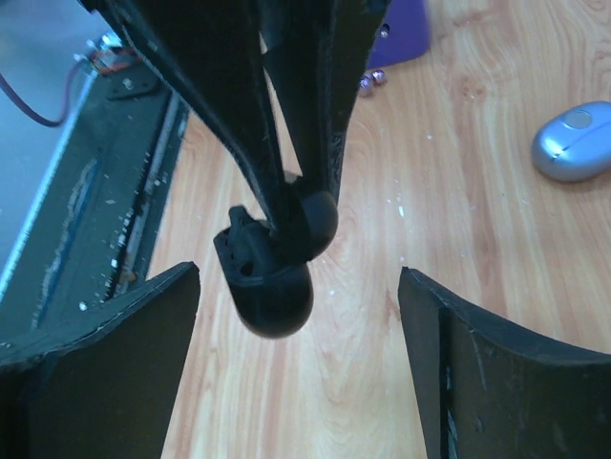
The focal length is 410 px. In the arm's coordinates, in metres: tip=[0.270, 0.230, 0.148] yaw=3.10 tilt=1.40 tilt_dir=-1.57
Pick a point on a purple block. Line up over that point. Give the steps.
Purple block: at (400, 47)
Where the gripper would land: (297, 276)
Offset right in the image ≈ 0.054 m
Offset up in the image ≈ 0.260 m
Image right, in the arm's axes = (cos(yaw), sin(yaw)) = (cos(3.10), sin(3.10)) = (-0.999, 0.042)
Image up, in the arm's axes = (-sin(yaw), cos(yaw)) = (-0.042, -0.999)
Move = offset right × image right + offset up × image up = 0.054 × (-0.999, 0.042) + 0.260 × (-0.042, -0.999) = (-0.065, -0.257) m
Target = tip + move = (0.270, 0.230) + (-0.065, -0.257) = (0.205, -0.027) m
Length of the move = √((-0.065)² + (-0.257)²) = 0.265 m
Lined up already (within 0.02 m)? 0.265 ≥ 0.02, so no
